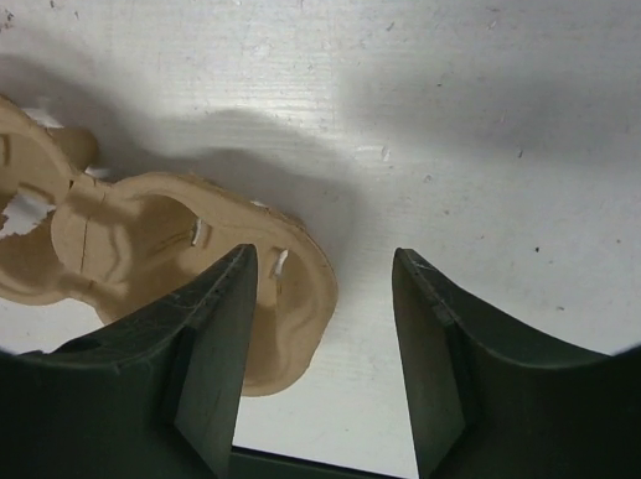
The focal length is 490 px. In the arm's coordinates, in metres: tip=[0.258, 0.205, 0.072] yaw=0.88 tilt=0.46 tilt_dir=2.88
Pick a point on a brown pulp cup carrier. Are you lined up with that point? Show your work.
Brown pulp cup carrier: at (120, 243)
Going straight down, the gripper lands at: (358, 170)
Error right in the image: about -0.094 m
Error up in the image: about -0.024 m
Image right, in the arm's axes = (cos(yaw), sin(yaw)) = (cos(0.88), sin(0.88)) = (0.637, 0.771)
Image up, in the arm's axes = (-sin(yaw), cos(yaw)) = (-0.771, 0.637)
Move = error right * image right + error up * image up = -0.094 * (0.637, 0.771) + (-0.024) * (-0.771, 0.637) = (-0.041, -0.088) m
New position = tip + move = (0.258, 0.205) + (-0.041, -0.088) = (0.217, 0.117) m
Length of the move = sqrt((-0.041)^2 + (-0.088)^2) = 0.097 m
Lined up (within 0.02 m)? 0.097 >= 0.02, so no
